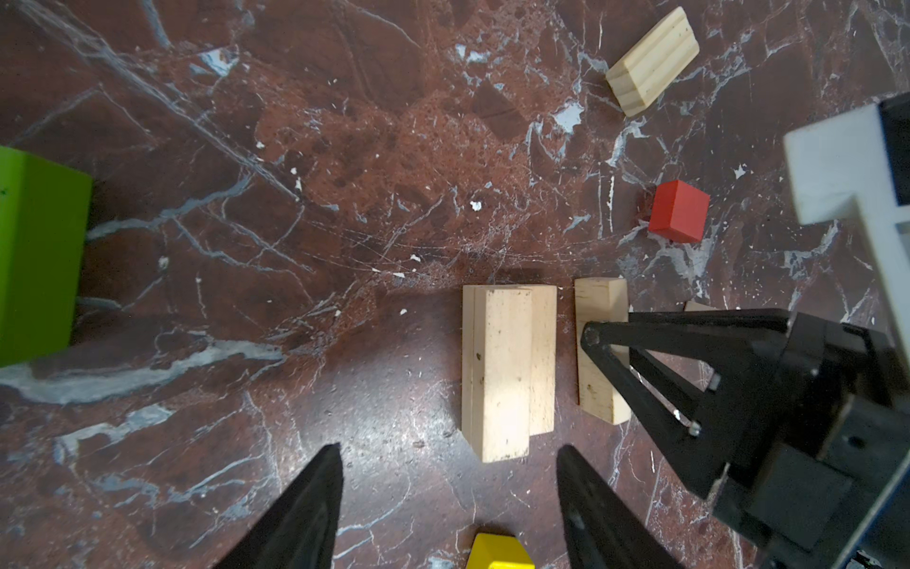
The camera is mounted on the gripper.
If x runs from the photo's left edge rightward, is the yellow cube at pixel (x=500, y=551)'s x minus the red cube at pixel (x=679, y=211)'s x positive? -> no
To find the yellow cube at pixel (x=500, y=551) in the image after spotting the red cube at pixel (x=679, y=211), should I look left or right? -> left
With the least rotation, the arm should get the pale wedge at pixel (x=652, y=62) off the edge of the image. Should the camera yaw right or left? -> left
